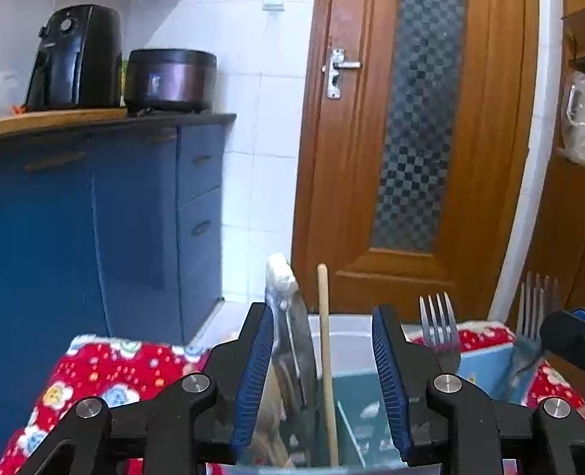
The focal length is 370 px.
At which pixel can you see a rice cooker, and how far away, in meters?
(170, 79), 1.012 meters

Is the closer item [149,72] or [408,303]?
[149,72]

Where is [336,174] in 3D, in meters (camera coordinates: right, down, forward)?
(0.158, -0.227, 1.314)

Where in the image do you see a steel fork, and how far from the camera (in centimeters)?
(439,329), 19.8 centimeters

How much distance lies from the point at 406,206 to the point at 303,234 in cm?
40.7

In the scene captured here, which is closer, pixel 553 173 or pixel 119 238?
pixel 119 238

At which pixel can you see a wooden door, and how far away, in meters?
[423, 97], 1.186 meters

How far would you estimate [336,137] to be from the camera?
4.164ft

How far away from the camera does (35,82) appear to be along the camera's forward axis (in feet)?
2.19

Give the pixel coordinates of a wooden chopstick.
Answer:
(326, 358)

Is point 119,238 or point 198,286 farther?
point 198,286

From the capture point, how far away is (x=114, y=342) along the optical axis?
0.37m

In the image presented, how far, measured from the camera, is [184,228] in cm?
111.1

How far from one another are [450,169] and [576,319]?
4.126 ft

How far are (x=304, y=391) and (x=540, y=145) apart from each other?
141.1 cm

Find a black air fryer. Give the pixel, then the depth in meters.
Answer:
(75,56), 0.686 meters

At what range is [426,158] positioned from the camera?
1257 mm

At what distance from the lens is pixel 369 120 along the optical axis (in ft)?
4.05

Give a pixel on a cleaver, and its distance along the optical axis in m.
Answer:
[289,335], 0.177 m

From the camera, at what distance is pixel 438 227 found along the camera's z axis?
1328mm

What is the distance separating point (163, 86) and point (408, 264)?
3.589 feet

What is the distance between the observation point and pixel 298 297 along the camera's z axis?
0.18 meters

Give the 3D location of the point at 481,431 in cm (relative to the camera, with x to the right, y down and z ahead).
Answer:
(3.7, 4.0, 5.9)
